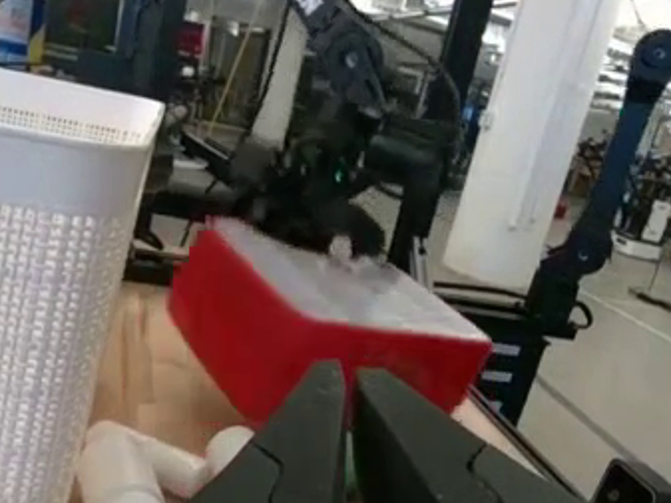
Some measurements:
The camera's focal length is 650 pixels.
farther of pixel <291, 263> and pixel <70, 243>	pixel <291, 263>
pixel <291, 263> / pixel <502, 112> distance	312 centimeters
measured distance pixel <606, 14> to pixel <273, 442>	361 centimeters
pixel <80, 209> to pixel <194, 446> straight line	25 centimeters
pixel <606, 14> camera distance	324 centimeters
